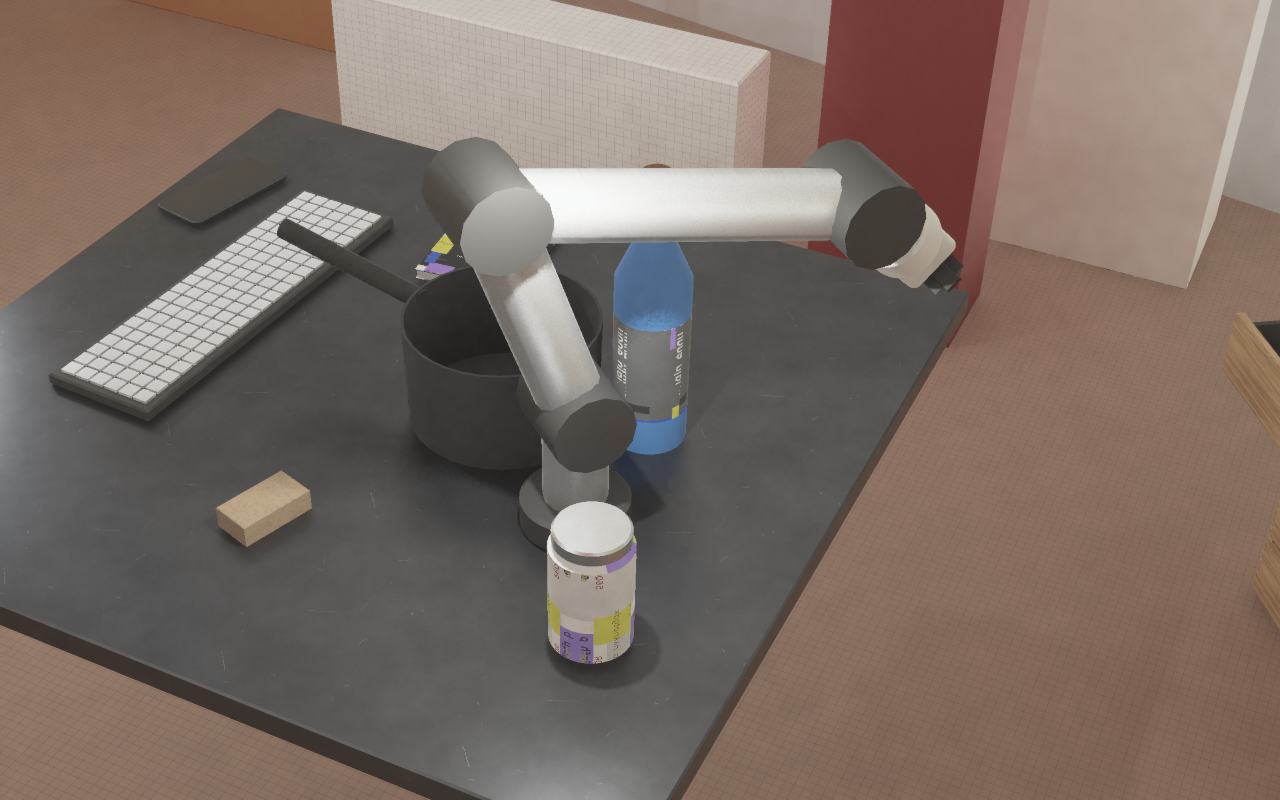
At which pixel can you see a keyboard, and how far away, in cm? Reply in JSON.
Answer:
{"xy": [214, 308], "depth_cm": 192.4}

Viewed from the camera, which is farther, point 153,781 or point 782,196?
point 153,781

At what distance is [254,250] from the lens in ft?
6.620

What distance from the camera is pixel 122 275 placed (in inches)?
78.78

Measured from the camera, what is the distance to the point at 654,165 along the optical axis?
1627mm

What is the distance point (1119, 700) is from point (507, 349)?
47.24 inches

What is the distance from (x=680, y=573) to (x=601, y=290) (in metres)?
0.472

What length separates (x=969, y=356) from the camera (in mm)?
3269

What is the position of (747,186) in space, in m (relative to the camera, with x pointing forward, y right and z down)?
(1.471, 0.089, -0.177)

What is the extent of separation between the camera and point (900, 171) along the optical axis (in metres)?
3.122

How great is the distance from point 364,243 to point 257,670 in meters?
0.671

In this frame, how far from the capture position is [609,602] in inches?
58.70

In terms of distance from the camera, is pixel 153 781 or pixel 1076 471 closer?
pixel 153 781

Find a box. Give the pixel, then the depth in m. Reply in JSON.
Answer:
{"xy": [263, 508], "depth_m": 1.654}

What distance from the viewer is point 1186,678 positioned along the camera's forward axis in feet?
8.627

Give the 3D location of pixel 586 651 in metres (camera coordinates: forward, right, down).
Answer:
(1.521, -0.046, 0.216)

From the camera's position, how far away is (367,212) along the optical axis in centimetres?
209.0

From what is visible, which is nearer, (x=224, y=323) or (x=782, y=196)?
(x=782, y=196)

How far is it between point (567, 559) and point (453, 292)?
454 mm
